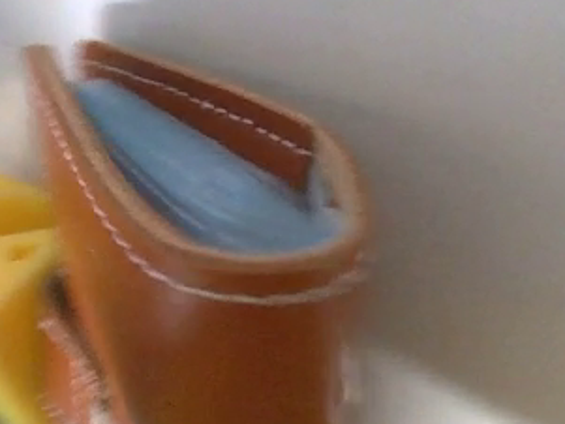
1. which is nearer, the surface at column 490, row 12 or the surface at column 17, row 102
surface at column 490, row 12
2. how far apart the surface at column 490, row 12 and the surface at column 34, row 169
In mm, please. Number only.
105
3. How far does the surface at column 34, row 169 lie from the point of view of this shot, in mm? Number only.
156
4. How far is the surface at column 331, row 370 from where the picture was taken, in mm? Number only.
70
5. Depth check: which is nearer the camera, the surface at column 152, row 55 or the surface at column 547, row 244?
surface at column 547, row 244
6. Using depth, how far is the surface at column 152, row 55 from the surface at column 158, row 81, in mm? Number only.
13
